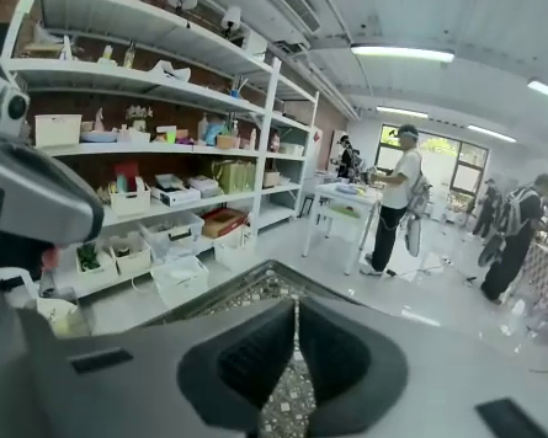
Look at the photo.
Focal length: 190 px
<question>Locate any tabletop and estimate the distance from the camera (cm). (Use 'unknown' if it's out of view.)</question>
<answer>(x=246, y=293), 56 cm</answer>
